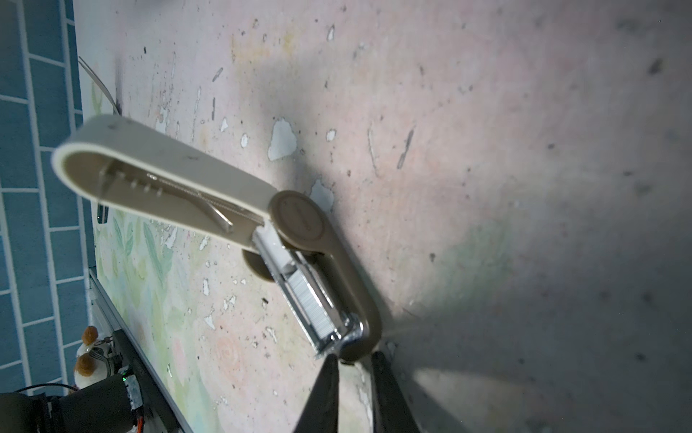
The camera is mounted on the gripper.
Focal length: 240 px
nearer to lens (the surface at (x=259, y=393) / the surface at (x=358, y=369)):
surface at (x=358, y=369)
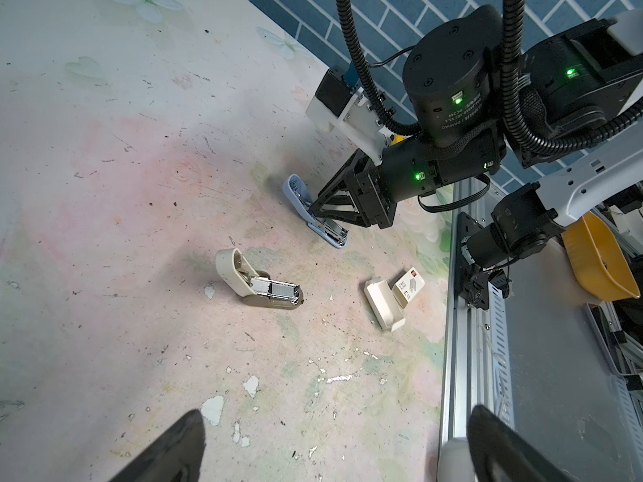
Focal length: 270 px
nearer to lens (the surface at (x=615, y=160) / the surface at (x=559, y=79)):
surface at (x=559, y=79)
